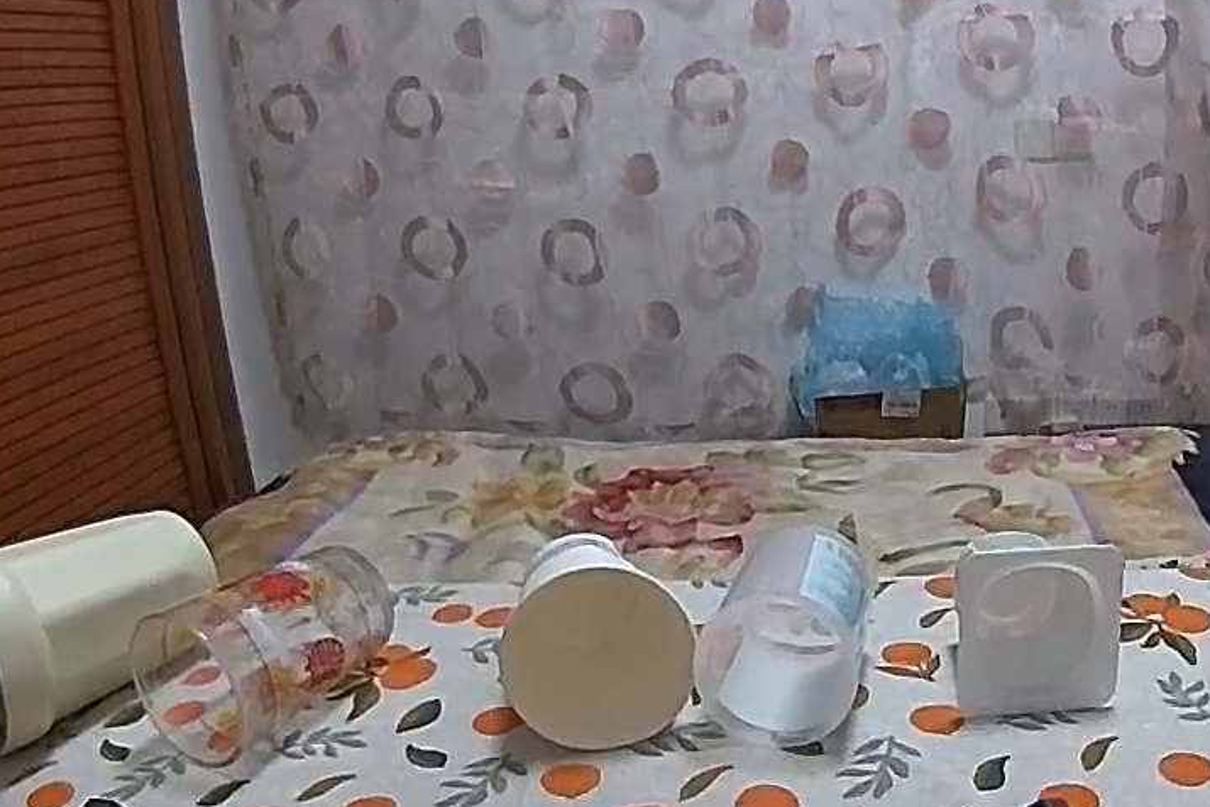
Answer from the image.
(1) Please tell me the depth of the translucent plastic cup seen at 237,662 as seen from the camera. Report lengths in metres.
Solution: 0.372 metres
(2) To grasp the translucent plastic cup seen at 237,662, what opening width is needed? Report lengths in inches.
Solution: 2.3 inches
